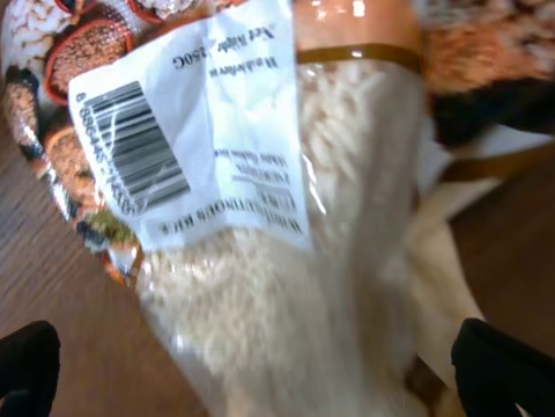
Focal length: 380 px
depth of the spot at column 6, row 269: 4 inches
greater camera distance (the spot at column 412, row 24, the spot at column 450, row 196): The spot at column 450, row 196
range the spot at column 450, row 196 to the spot at column 6, row 269: 5 inches
distance from camera to the spot at column 434, row 283: 4 inches
the spot at column 41, row 155 depth value: 3 inches
distance camera to the spot at column 30, row 148: 3 inches
distance from camera to the spot at column 168, row 195: 3 inches
